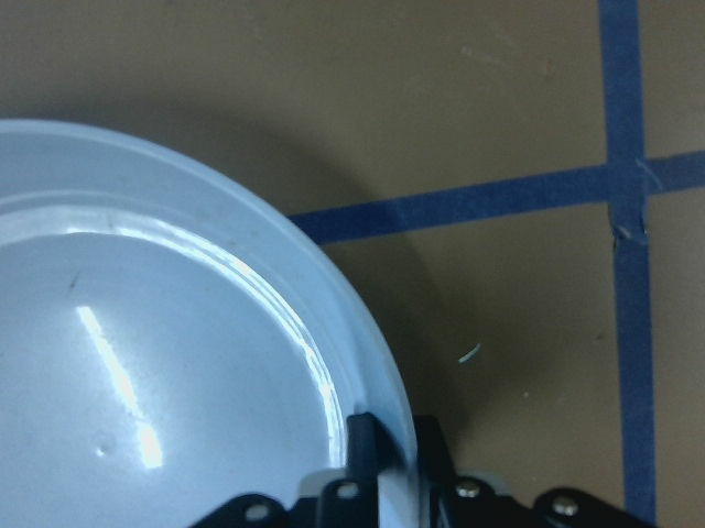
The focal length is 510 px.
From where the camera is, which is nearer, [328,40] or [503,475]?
[328,40]

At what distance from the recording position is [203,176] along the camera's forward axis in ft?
0.466

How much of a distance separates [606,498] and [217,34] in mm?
180

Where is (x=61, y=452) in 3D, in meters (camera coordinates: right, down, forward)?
(-0.092, 0.059, 0.160)

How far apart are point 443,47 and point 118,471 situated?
15.9cm

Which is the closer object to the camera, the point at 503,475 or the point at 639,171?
the point at 639,171

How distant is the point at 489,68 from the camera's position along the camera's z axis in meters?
0.134

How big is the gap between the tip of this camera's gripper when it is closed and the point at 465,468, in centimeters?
2.4

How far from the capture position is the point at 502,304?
0.148m

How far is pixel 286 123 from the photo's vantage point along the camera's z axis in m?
0.140

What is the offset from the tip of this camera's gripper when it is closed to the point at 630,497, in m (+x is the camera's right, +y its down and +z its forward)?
(0.075, 0.016, 0.000)

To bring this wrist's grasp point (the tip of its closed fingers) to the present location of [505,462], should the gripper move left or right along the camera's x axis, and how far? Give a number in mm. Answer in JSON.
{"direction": "right", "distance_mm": 35}

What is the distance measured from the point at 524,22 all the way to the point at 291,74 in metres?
0.062

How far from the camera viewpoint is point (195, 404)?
15.6 centimetres

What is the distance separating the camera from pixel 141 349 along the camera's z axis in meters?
0.152

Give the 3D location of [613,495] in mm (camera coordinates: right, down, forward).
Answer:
(81, 73, 161)

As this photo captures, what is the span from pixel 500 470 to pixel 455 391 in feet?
0.101

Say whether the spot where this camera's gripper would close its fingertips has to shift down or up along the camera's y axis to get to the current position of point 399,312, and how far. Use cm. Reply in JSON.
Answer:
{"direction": "up", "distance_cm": 4.3}

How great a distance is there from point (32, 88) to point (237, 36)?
0.060 m

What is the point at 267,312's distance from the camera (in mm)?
151

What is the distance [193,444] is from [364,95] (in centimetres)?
11.6

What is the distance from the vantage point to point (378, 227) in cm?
14.5

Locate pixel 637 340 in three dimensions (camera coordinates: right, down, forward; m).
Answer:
(0.082, 0.022, 0.149)

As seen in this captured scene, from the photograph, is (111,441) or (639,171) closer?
(639,171)

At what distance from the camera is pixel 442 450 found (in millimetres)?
134
